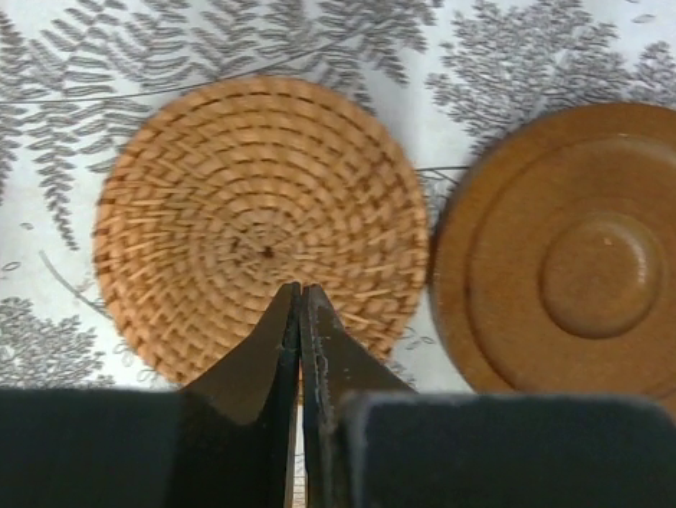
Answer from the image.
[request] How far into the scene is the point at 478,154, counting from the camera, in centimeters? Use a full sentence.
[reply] The point at 478,154 is at a depth of 18.2 cm.
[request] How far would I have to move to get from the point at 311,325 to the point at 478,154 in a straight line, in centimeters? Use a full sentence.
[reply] The 3D distance between the point at 311,325 and the point at 478,154 comes to 9.8 cm.
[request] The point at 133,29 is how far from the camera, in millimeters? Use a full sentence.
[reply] The range from the camera to the point at 133,29 is 168 mm.
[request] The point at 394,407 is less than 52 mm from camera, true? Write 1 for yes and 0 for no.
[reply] 1
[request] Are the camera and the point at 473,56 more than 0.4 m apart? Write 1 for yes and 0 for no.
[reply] 0
